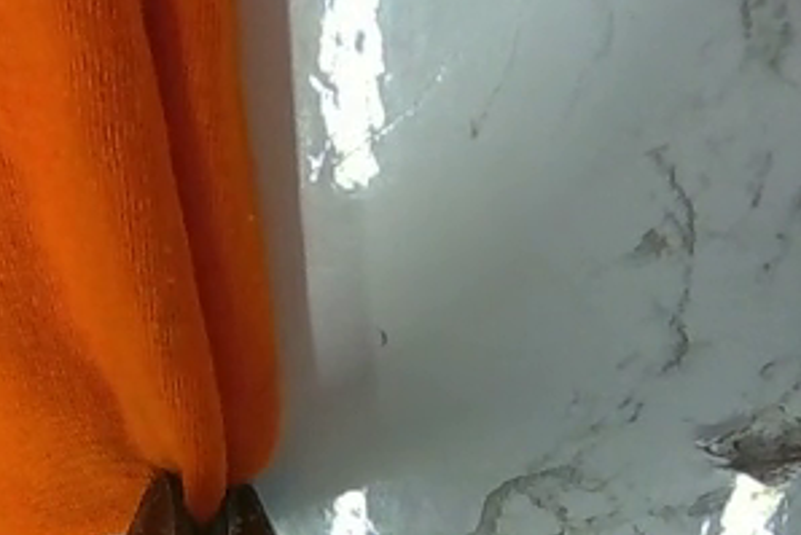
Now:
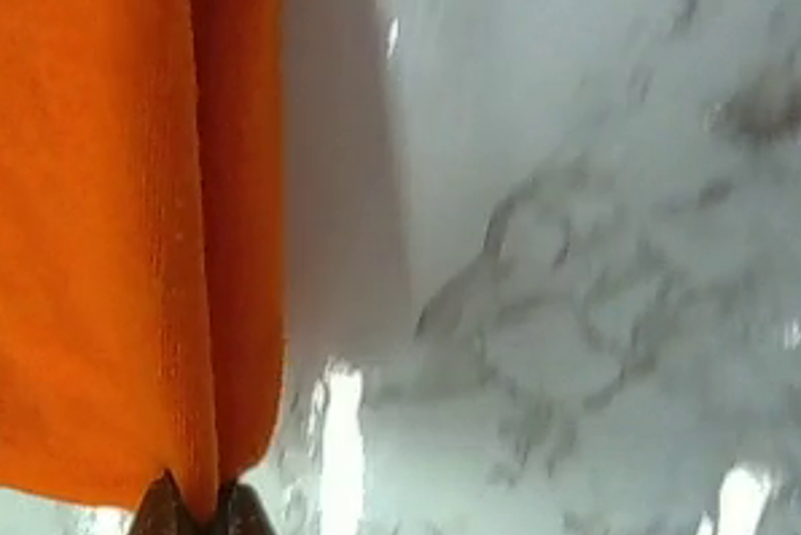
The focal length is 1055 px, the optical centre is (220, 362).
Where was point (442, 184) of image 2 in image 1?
[437, 466]
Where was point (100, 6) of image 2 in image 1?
[90, 312]
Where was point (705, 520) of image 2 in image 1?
out of view
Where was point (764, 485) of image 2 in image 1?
out of view
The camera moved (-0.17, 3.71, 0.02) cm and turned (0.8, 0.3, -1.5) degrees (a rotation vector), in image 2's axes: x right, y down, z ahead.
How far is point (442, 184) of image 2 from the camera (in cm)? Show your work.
Match in image 1: (437, 466)
Lens distortion: small
Without the rotation = (437, 466) rotated by (-0.8, -0.3, 1.5) degrees = (429, 486)
Disparity in y = 486 - 184 = 302 px
Pixels from centre = 486 - 362 = 124 px
Depth = (focal length * move down - pixels from centre * move ahead) / disparity = (1055 * 3.71 - 124 * 0.02) / 302 = (3914.05 - 2.48) / 302 = 3911.57 / 302 = 13.0 cm
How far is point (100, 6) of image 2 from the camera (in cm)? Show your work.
Match in image 1: (90, 312)
Lens distortion: small
Without the rotation = (90, 312) rotated by (-0.8, -0.3, 1.5) degrees = (86, 323)
Disparity in y = 323 - 6 = 317 px
Pixels from centre = 323 - 362 = -39 px
Depth = (focal length * move down - pixels from centre * move ahead) / disparity = (1055 * 3.71 - (-39) * 0.02) / 317 = (3914.05 - (-0.78)) / 317 = 3914.83 / 317 = 12.3 cm
